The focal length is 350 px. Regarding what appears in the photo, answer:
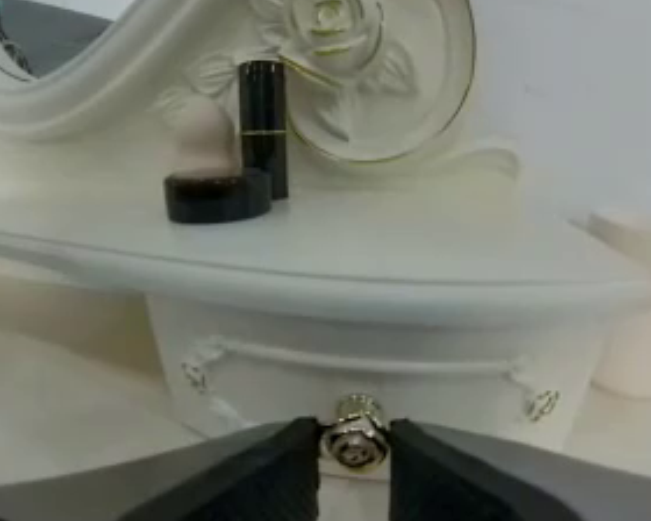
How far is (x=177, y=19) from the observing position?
191 mm

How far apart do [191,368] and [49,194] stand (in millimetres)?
256

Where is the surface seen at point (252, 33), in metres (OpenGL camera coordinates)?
(-0.048, 0.144, -0.199)

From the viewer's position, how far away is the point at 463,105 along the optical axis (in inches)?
7.39

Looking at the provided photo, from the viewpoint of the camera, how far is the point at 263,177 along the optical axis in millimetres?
161

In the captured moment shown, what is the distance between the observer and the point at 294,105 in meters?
0.205

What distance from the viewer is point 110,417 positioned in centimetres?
16.0

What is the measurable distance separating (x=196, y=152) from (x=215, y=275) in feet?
0.355

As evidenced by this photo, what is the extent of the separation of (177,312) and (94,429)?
0.092m

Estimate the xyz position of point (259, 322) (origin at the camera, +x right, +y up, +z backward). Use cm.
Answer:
(-2.2, -2.1, -11.7)

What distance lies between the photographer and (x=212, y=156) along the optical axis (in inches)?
7.33

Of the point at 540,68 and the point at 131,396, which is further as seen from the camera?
the point at 540,68

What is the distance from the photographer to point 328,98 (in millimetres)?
202

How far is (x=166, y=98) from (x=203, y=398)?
0.657 ft

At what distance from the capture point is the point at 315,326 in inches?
4.61

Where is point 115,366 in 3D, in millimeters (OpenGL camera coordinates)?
(-131, -66, -199)

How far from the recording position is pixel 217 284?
0.105 meters

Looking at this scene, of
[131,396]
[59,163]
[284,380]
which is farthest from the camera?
[59,163]

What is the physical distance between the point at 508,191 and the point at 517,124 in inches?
2.79

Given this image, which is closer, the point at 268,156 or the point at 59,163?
the point at 268,156

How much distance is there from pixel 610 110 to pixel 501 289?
0.240 metres

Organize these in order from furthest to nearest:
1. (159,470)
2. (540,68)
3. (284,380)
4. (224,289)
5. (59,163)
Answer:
1. (59,163)
2. (540,68)
3. (284,380)
4. (224,289)
5. (159,470)

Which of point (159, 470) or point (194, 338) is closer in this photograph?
point (159, 470)
